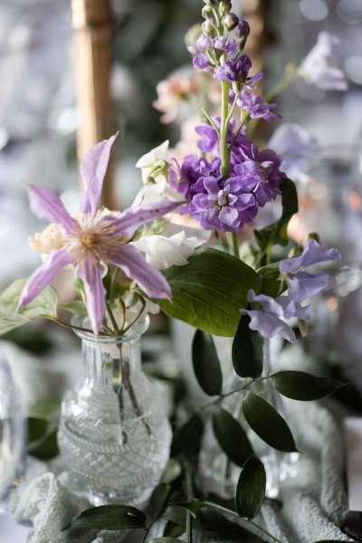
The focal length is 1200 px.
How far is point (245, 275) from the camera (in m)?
0.80
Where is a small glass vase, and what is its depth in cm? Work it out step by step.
Location: (114, 423)
Edges: (112, 338), (114, 502)
Apparent size = √((114 - 112)² + (502 - 338)²) = 164 px
Real size ≈ 11.8 cm
Depth = focal length · real size / apparent size = 1200 · 11.8 / 164 = 86.3 cm
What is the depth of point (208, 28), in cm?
78.0
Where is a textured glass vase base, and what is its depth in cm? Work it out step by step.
Location: (115, 465)
Edges: (66, 471), (167, 459)
Apparent size = √((167 - 66)² + (471 - 459)²) = 102 px
Real size ≈ 7.4 cm
Depth = focal length · real size / apparent size = 1200 · 7.4 / 102 = 87.1 cm
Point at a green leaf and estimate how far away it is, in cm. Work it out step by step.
Location: (210, 290)
Edges: (161, 307), (258, 275)
Apparent size = √((258 - 161)² + (307 - 275)²) = 102 px
Real size ≈ 6.8 cm
Depth = focal length · real size / apparent size = 1200 · 6.8 / 102 = 80.0 cm
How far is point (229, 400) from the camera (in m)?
0.91
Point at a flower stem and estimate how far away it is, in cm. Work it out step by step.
Location: (224, 130)
Edges: (224, 81), (224, 176)
Apparent size = 176 - 81 = 95 px
Real size ≈ 6.2 cm
Depth = focal length · real size / apparent size = 1200 · 6.2 / 95 = 78.3 cm
